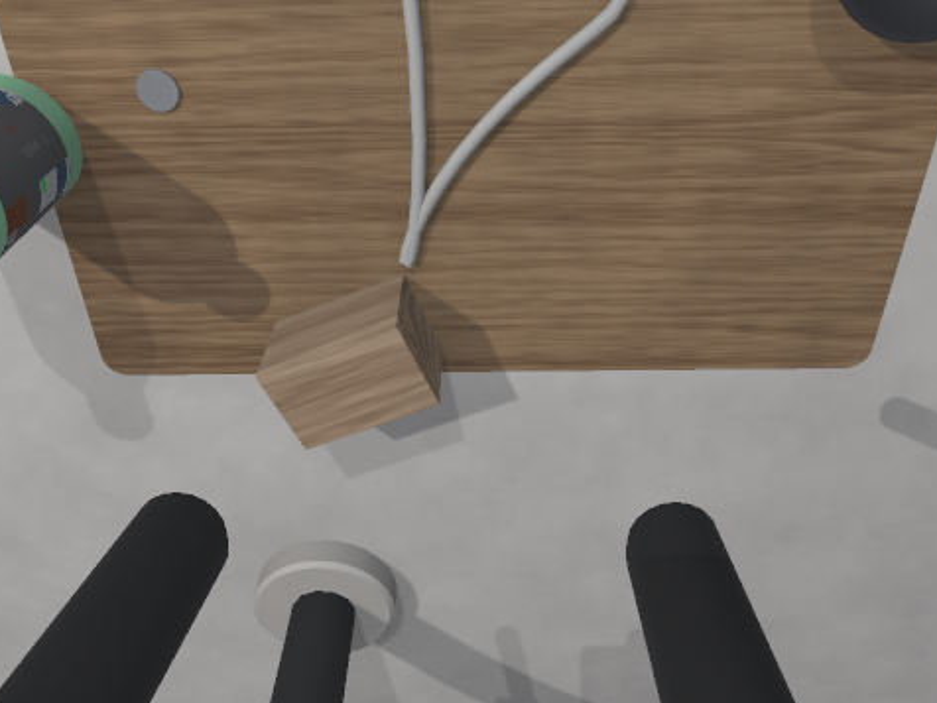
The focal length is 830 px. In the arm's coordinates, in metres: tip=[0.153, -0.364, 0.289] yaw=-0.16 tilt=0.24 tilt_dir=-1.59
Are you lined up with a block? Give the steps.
Block: pixel (353, 363)
Where the gripper would land: (455, 59)
Gap right in the picture: about -0.050 m
Gap up in the picture: about -0.126 m
Picture right, in the arm's axes = (cos(yaw), sin(yaw)) = (cos(-0.16), sin(-0.16)) = (0.987, -0.159)
Picture up, in the arm's axes = (-sin(yaw), cos(yaw)) = (0.159, 0.987)
Move = gap right * picture right + gap up * picture up = -0.050 * (0.987, -0.159) + (-0.126) * (0.159, 0.987) = (-0.069, -0.116) m
Goal = tip + move = (0.153, -0.364) + (-0.069, -0.116) = (0.084, -0.480) m
Distance to move = sqrt((-0.069)^2 + (-0.116)^2) = 0.135 m
Lined up (within 0.02 m)? 0.135 >= 0.02, so no
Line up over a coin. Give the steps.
Coin: pixel (158, 89)
Where the gripper would land: (455, 59)
Gap right in the picture: about -0.131 m
Gap up in the picture: about -0.013 m
Picture right, in the arm's axes = (cos(yaw), sin(yaw)) = (cos(-0.16), sin(-0.16)) = (0.987, -0.159)
Picture up, in the arm's axes = (-sin(yaw), cos(yaw)) = (0.159, 0.987)
Move = gap right * picture right + gap up * picture up = -0.131 * (0.987, -0.159) + (-0.013) * (0.159, 0.987) = (-0.131, 0.008) m
Goal = tip + move = (0.153, -0.364) + (-0.131, 0.008) = (0.022, -0.356) m
Distance to move = sqrt((-0.131)^2 + 0.008^2) = 0.131 m
Lined up before moving (within 0.02 m)? 0.131 >= 0.02, so no
